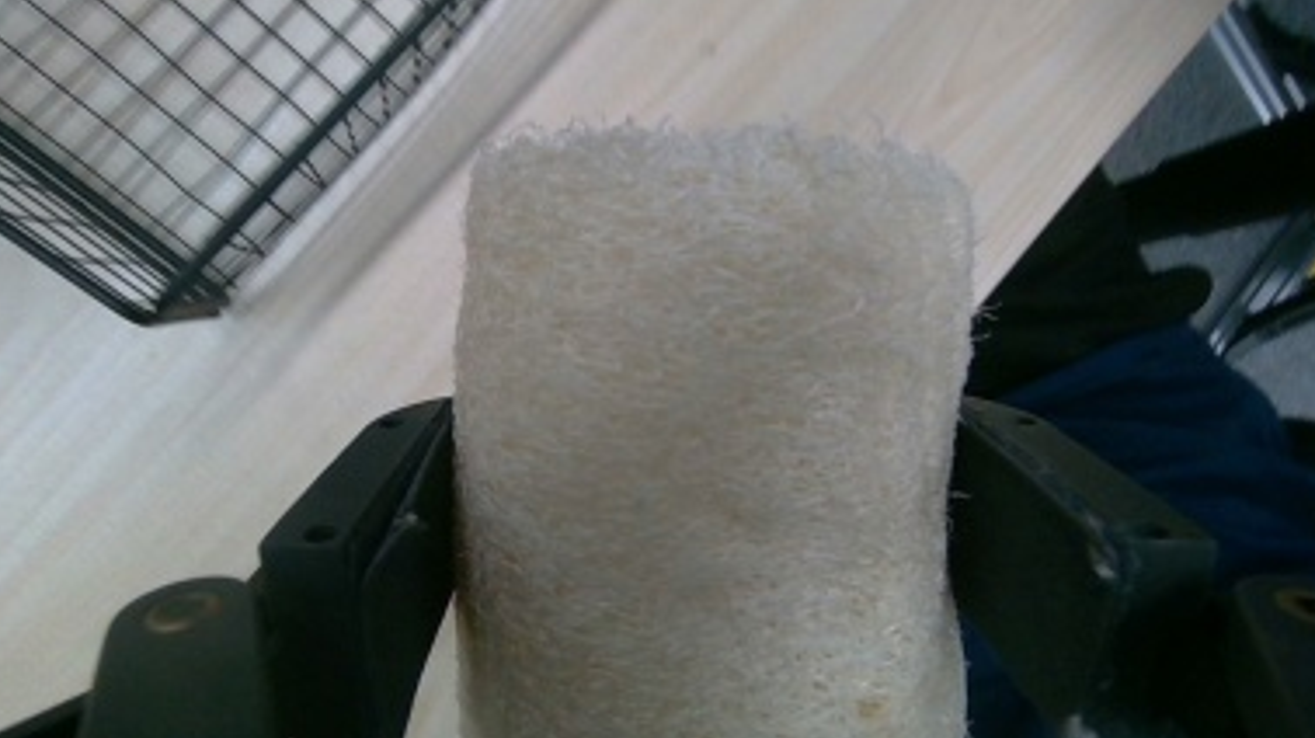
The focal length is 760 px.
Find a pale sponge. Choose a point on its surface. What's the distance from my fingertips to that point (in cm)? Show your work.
Where the fingertips would meet: at (690, 450), depth ≈ 11.4 cm
Pale sponge: at (714, 328), depth ≈ 7.2 cm
Ahead = object depth - fingertip depth = 7.2 - 11.4 = -4.2 cm
Right of the fingertips ≈ -0.1 cm
Down from the fingertips ≈ -1.4 cm
Total distance = sqrt(ahead^2 + right^2 + down^2) = sqrt((-4.2)^2 + (-0.1)^2 + (-1.4)^2) = 4.4 cm
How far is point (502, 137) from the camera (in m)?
0.245
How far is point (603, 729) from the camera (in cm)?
7.9
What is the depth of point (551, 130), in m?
0.250
